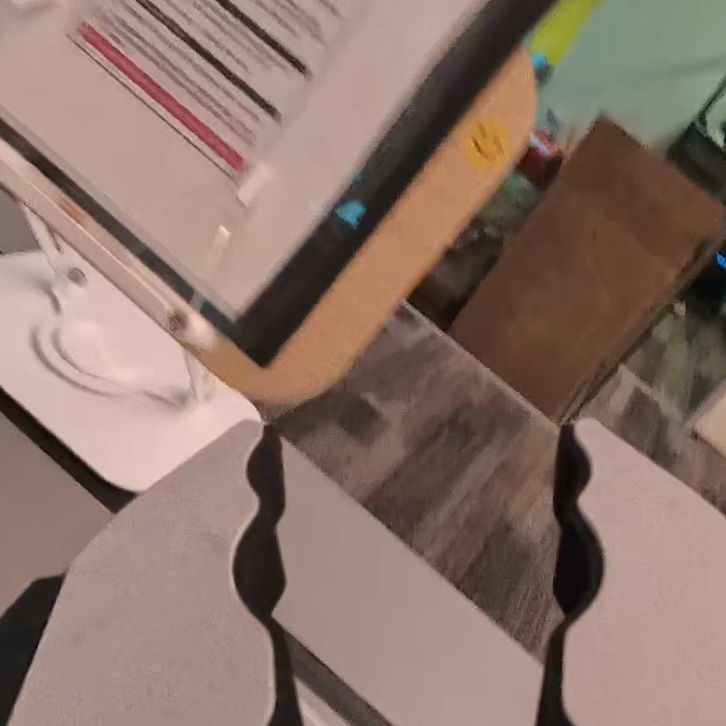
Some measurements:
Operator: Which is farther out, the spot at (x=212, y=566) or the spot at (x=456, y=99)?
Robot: The spot at (x=456, y=99)
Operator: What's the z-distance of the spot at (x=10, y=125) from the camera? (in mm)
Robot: 454 millimeters
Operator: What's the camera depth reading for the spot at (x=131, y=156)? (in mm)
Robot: 438 millimeters
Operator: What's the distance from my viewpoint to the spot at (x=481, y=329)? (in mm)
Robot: 2892 millimeters
